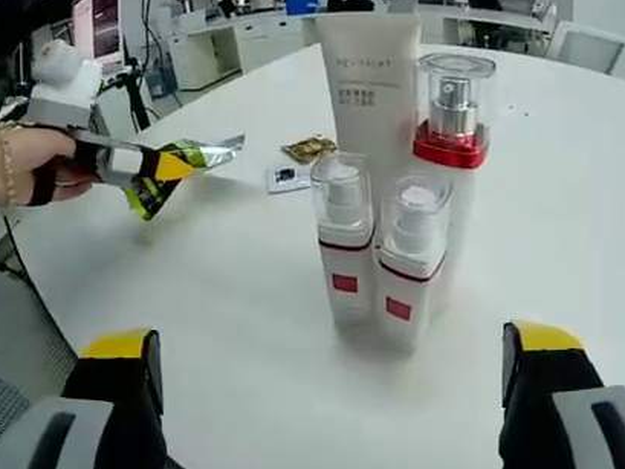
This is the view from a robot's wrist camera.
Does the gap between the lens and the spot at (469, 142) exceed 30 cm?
No
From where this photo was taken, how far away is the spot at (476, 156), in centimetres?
13.7 cm
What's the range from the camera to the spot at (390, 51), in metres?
0.143 m
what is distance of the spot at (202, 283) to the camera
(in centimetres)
27.4 cm
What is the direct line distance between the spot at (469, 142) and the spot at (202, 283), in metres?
0.237 m
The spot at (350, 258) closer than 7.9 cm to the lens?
No
